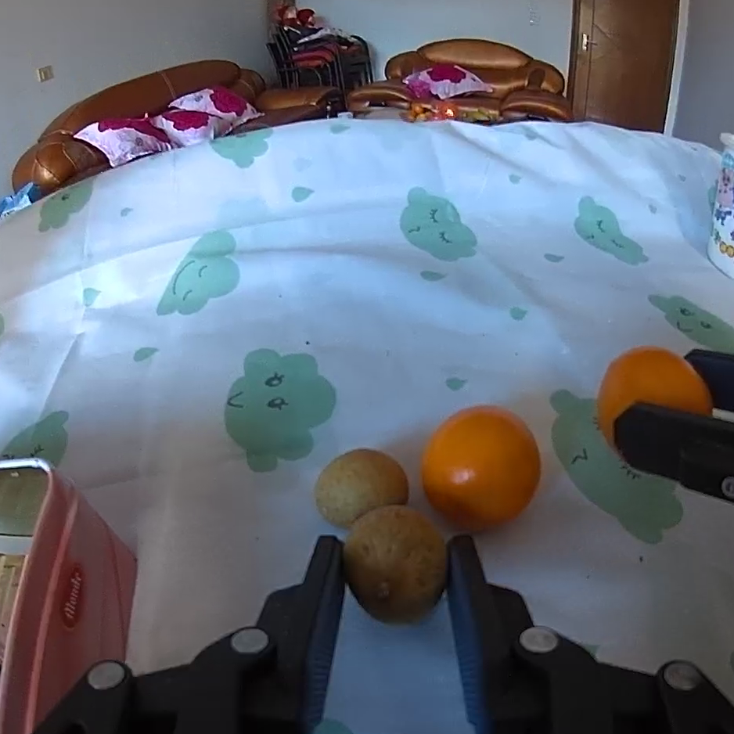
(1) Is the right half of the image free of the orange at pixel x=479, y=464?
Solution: no
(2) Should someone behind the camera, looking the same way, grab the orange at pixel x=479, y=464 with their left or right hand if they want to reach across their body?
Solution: left
